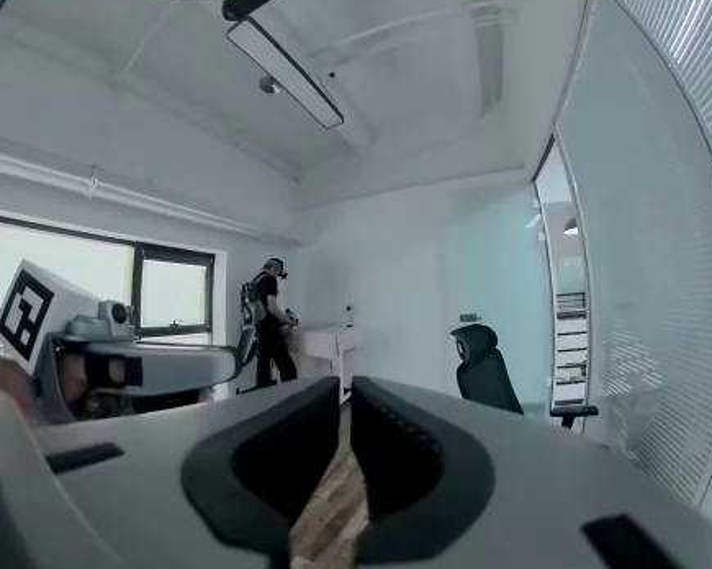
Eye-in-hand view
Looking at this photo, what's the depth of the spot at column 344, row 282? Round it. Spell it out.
Three hundred fourteen centimetres
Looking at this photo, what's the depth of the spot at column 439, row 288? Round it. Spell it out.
Two hundred fifty-nine centimetres
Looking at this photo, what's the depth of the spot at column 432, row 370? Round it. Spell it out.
Two hundred fifty-nine centimetres
